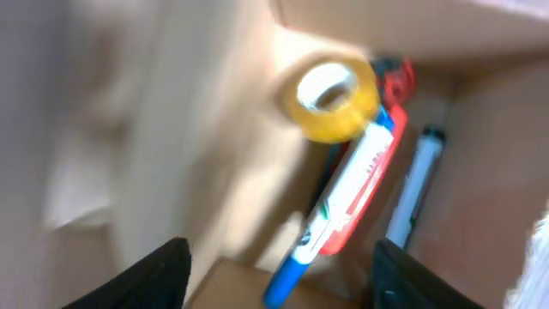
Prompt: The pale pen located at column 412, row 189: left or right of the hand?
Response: right

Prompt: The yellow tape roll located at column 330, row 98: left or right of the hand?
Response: right

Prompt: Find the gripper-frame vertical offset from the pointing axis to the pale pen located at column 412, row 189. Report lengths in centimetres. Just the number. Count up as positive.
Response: -3.2

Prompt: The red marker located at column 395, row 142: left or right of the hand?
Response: right

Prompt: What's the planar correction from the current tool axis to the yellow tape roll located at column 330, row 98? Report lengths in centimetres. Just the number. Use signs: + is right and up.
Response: 3.4, 2.7

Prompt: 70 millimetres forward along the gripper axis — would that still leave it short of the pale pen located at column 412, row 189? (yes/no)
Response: Yes

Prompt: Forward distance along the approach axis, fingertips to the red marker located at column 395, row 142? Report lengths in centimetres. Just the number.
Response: 8.1

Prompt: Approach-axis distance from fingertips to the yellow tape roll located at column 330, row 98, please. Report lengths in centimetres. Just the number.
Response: 10.2

